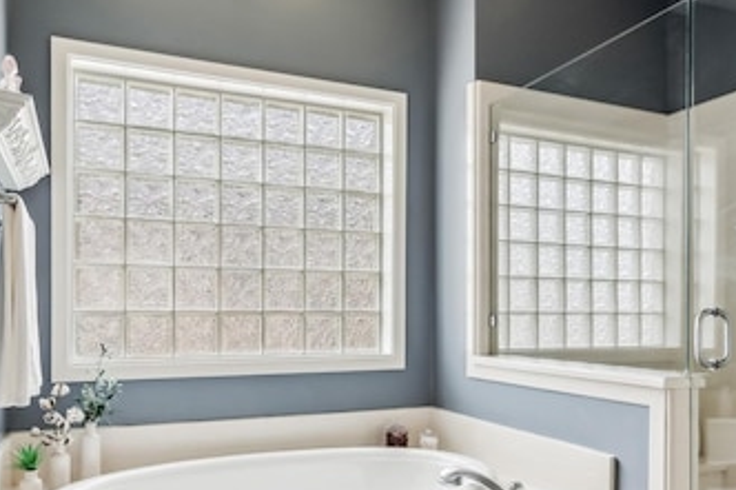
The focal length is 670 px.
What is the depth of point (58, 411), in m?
2.49
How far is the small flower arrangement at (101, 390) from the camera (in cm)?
257.4
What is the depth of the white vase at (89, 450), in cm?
248.8
